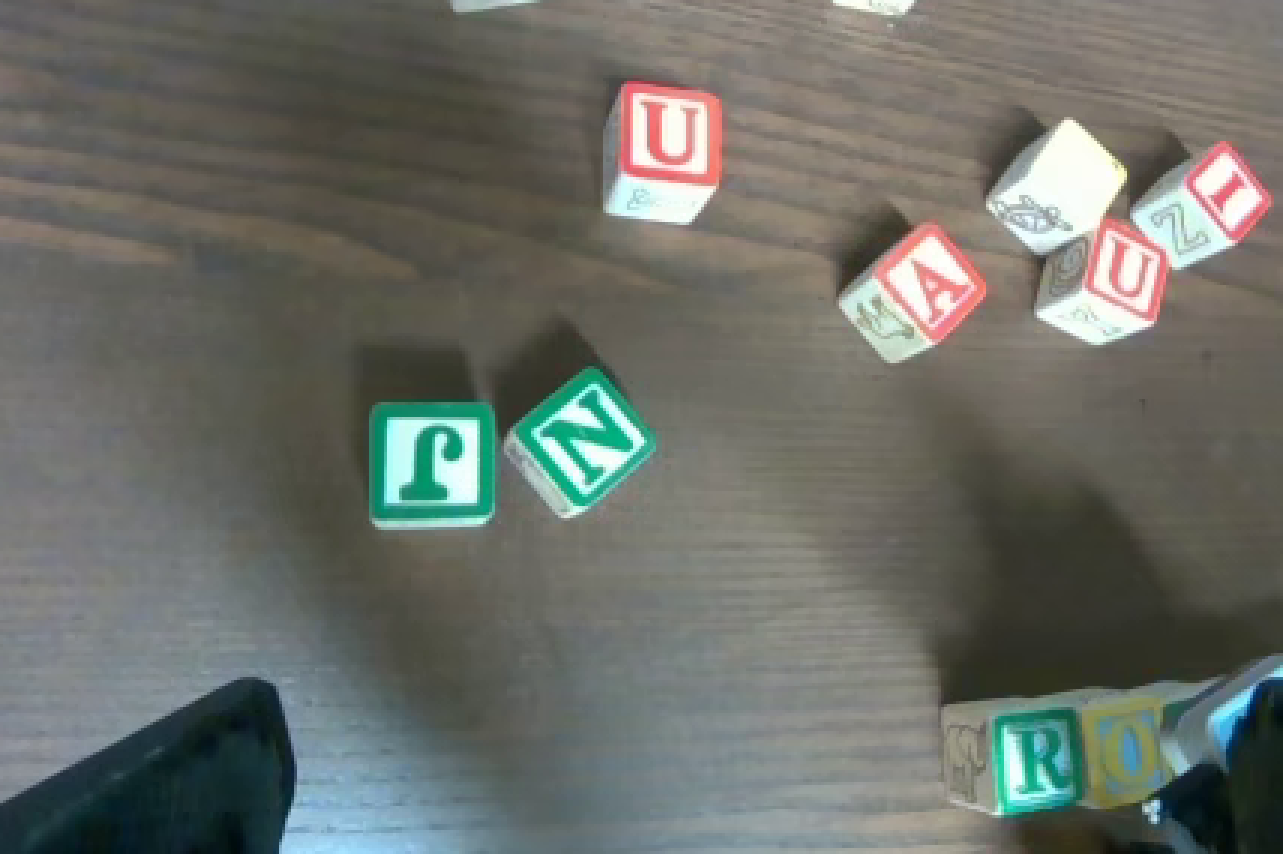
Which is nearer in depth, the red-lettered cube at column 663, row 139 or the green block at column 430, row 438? The green block.
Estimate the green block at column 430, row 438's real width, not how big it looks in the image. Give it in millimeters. 31 millimeters.
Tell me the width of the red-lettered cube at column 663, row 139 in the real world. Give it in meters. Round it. 0.03 meters.
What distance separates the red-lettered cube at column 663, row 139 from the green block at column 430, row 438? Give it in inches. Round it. 4 inches.
